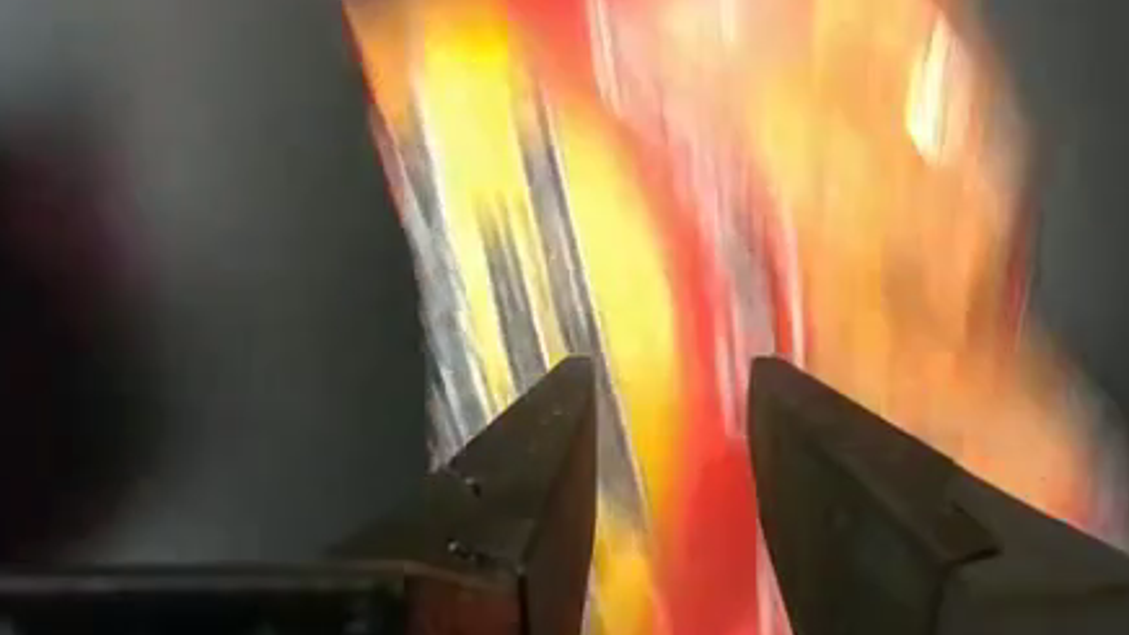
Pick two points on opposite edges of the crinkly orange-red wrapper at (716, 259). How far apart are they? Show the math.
True size ≈ 11.2 cm
Endpoints: (429, 325), (1022, 190)
Apparent size = √((1022 − 429)² + (325 − 190)²) = 608 px
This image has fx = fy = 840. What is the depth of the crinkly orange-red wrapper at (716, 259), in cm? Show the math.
Distance = focal length × true size ÷ apparent size = 840 × 11.2 ÷ 608 = 15.5 cm
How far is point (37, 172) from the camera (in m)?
0.196
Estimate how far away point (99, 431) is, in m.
0.185
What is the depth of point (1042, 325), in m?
0.140
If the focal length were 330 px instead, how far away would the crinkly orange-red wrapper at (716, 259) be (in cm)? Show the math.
Distance = focal length × true size ÷ apparent size = 330 × 11.2 ÷ 608 = 6.1 cm
